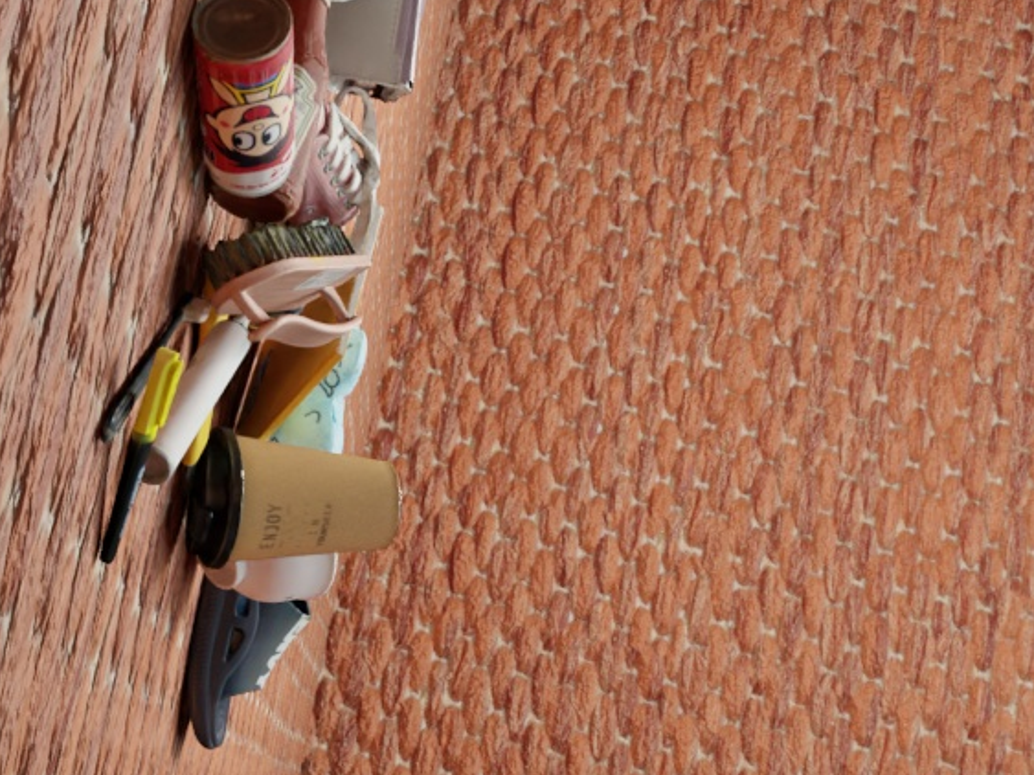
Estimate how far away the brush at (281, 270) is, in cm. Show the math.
Edge pixels: (204, 266), (369, 266)
Real size across the line of sight ≈ 9.9 cm
Size in pixels = 369 − 204 = 165 px
Focal length ≈ 1690 px
Depth = focal length × real size / size in pixels = 1690 × 9.9 / 165 = 101.4 cm
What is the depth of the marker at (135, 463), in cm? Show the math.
Edge pixels: (172, 348), (103, 563)
Real size across the line of sight ≈ 11.7 cm
Size in pixels = √((172 − 103)² + (563 − 348)²) = 226 px
Depth = focal length × real size / size in pixels = 1690 × 11.7 / 226 = 87.5 cm
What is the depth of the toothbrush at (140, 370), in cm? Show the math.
Edge pixels: (196, 294), (101, 439)
Real size across the line of sight ≈ 9.4 cm
Size in pixels = √((196 − 101)² + (439 − 294)²) = 173 px
Depth = focal length × real size / size in pixels = 1690 × 9.4 / 173 = 91.8 cm
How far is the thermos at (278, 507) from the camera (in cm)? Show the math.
Edge pixels: (187, 498), (398, 498)
Real size across the line of sight ≈ 14.2 cm
Size in pixels = 398 − 187 = 211 px
Depth = focal length × real size / size in pixels = 1690 × 14.2 / 211 = 113.7 cm
